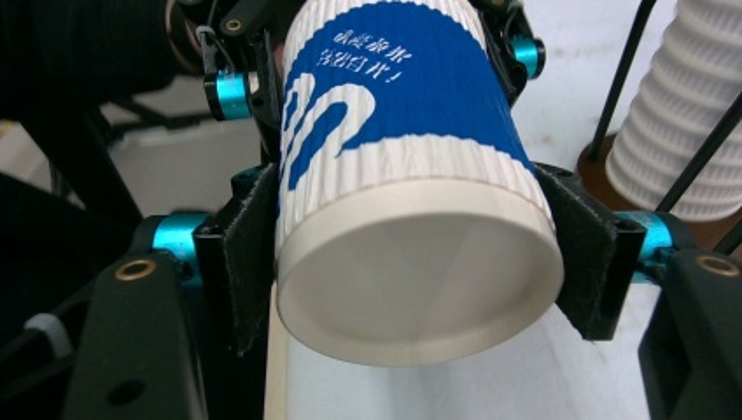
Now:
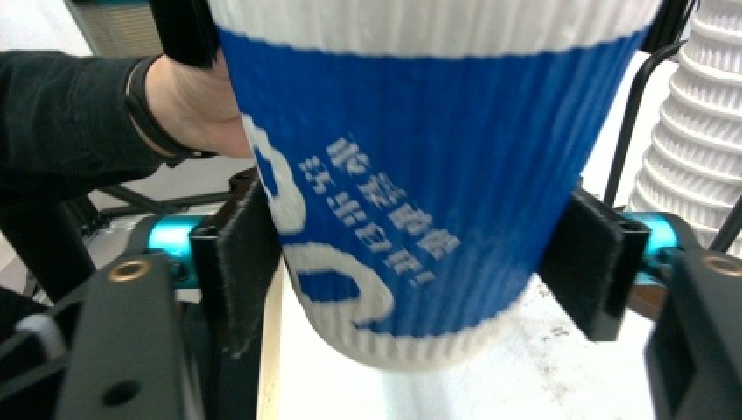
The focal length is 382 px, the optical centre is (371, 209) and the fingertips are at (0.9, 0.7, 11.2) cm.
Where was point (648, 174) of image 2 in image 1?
[643, 99]
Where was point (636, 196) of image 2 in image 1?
[630, 121]
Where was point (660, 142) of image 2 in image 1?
[659, 67]
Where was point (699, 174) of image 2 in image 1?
[688, 99]
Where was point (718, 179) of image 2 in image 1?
[702, 105]
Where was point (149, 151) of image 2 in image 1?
[173, 59]
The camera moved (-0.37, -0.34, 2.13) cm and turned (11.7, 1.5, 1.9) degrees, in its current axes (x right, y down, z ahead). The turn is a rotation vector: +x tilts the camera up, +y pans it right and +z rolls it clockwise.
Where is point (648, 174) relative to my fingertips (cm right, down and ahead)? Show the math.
In image 1: (643, 99)
Lens distortion: small
Corrected for the turn = (643, 99) rotated by (-11.7, -1.5, -1.9) degrees = (616, 173)
Disparity in x = 616 - 648 = -32 px
Pixels from centre = 616 - 371 = 245 px
Depth = (focal length * move right - pixels from centre * move ahead) / disparity = (382 * (-0.37) - 245 * 2.13) / (-32) = (-141.34 - 521.85) / (-32) = -663.19 / (-32) = 20.7 cm
Right of the camera ~ 15.2 cm
Down from the camera ~ -1.9 cm
From the fingertips = (right, down, depth) - fingertips = (15.2, -1.9, 20.7) - (0.9, 0.7, 11.2) = (14.3, -2.6, 9.5) cm
Between the fingers? no
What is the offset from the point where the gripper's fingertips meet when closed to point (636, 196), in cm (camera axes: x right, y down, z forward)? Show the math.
In image 1: (630, 121)
Lens distortion: small
Corrected for the turn = (630, 121) rotated by (-11.7, -1.5, -1.9) degrees = (607, 193)
Disparity in x = 607 - 636 = -29 px
Pixels from centre = 607 - 371 = 236 px
Depth = (focal length * move right - pixels from centre * move ahead) / disparity = (382 * (-0.37) - 236 * 2.13) / (-29) = (-141.34 - 502.68) / (-29) = -644.02 / (-29) = 22.2 cm
Right of the camera ~ 15.6 cm
Down from the camera ~ -0.7 cm
From the fingertips = (right, down, depth) - fingertips = (15.6, -0.7, 22.2) - (0.9, 0.7, 11.2) = (14.7, -1.4, 11.0) cm
Between the fingers? no
